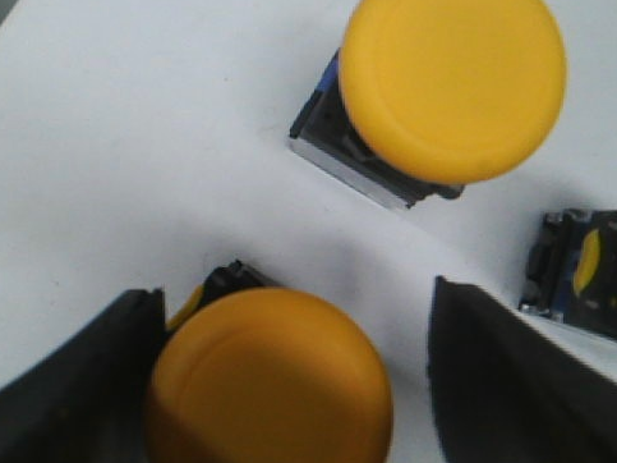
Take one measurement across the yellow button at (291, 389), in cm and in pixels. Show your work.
Real size ~ 3.7 cm
Edges: (148, 389), (390, 389)
Apparent size = 390 - 148 = 242 px
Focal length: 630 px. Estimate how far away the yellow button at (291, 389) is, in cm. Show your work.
Distance from the camera = focal length * real size / apparent size = 630 * 3.7 / 242 = 9.6 cm
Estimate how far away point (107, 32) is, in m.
0.173
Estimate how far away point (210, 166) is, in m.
0.172
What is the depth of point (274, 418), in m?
0.094
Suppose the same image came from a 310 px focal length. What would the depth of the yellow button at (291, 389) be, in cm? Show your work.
Distance from the camera = focal length * real size / apparent size = 310 * 3.7 / 242 = 4.7 cm
